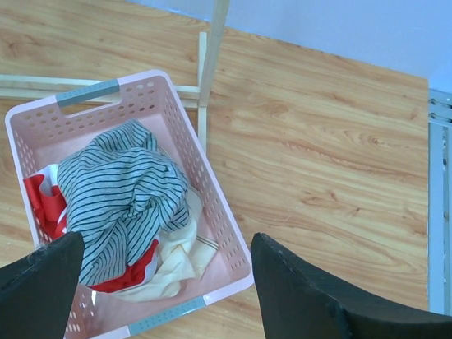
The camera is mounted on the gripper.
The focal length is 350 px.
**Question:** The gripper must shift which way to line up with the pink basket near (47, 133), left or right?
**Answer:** The answer is left.

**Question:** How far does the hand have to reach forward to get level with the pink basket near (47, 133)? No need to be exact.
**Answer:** Something like 0.29 metres.

